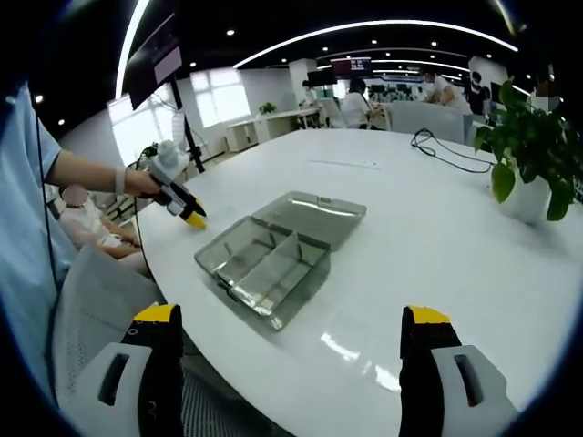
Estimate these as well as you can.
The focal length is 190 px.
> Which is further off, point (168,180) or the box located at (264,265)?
point (168,180)
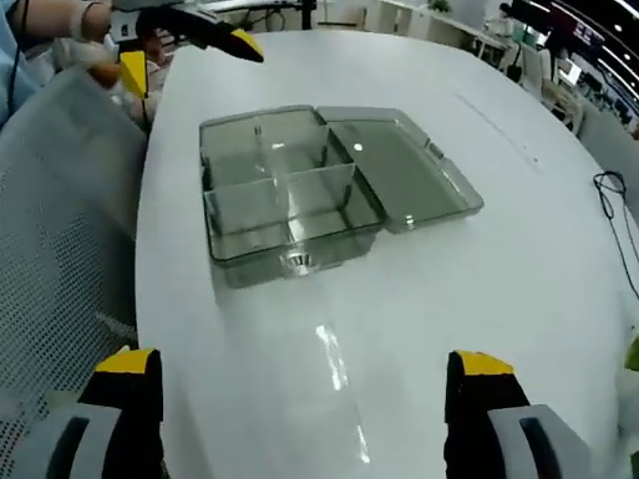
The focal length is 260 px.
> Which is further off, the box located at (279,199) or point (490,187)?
point (490,187)
